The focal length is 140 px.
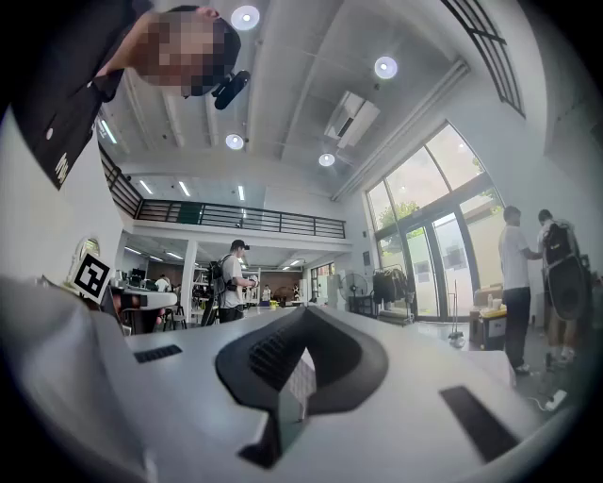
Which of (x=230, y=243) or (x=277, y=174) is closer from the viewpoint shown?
(x=230, y=243)

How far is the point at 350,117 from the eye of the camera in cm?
262.7

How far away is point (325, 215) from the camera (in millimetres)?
5534

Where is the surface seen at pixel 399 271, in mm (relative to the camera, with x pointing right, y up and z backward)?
(2412, -863, -3158)

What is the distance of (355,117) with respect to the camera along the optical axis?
9.690 feet

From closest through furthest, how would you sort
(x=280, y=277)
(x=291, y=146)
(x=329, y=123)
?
(x=329, y=123) → (x=291, y=146) → (x=280, y=277)

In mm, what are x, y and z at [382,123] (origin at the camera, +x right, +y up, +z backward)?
(2411, 3560, -3394)

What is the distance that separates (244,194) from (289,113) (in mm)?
4080

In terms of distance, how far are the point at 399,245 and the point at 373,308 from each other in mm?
2021

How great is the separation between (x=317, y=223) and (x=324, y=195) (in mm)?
1421

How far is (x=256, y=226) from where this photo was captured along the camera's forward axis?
4.74 metres

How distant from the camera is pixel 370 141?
4.00 meters

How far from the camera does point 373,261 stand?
409.5 cm

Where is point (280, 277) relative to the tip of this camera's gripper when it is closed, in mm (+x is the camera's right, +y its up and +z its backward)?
(-1248, -2033, -6964)

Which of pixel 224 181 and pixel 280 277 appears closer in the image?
pixel 224 181

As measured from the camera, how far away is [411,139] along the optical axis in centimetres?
276.2

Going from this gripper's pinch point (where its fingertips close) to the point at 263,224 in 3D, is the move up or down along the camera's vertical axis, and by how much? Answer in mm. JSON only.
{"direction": "up", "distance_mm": 454}

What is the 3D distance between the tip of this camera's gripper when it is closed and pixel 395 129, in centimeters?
459.1

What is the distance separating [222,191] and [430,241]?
8122 millimetres

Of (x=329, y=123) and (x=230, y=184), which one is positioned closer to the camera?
(x=329, y=123)

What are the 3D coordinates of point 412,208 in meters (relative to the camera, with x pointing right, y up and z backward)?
(2.867, 0.779, -3.225)

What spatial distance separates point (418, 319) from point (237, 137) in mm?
6688

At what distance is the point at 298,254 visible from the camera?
19.920ft

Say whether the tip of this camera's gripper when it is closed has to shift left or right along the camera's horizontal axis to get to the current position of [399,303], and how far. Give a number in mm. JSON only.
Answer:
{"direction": "right", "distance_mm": 2670}

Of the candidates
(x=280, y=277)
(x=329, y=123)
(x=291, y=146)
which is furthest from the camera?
(x=280, y=277)

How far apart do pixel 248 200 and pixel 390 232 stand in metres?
6.39

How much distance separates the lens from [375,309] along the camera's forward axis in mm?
3685
